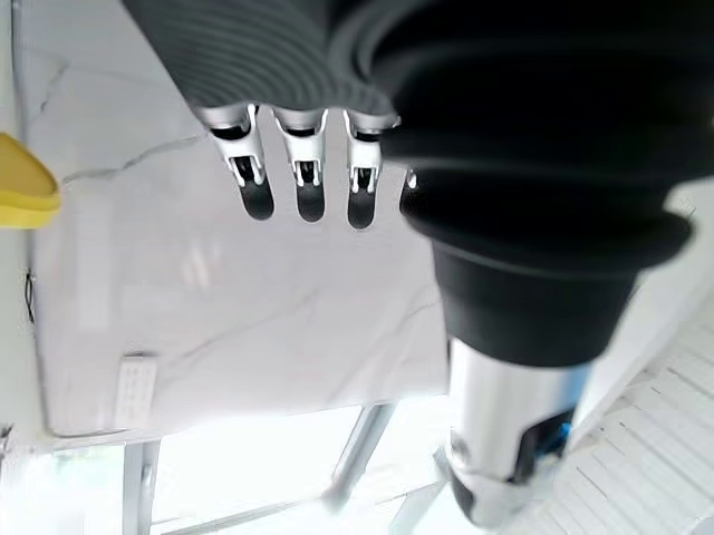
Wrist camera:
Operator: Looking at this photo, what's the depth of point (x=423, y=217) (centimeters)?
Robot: 6.0 cm.
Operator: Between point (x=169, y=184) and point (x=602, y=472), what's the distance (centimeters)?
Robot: I get 194.0 cm.
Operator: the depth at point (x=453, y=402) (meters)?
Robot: Around 0.071 m.
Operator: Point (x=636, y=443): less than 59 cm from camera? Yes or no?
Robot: No
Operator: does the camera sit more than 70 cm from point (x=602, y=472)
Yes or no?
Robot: Yes
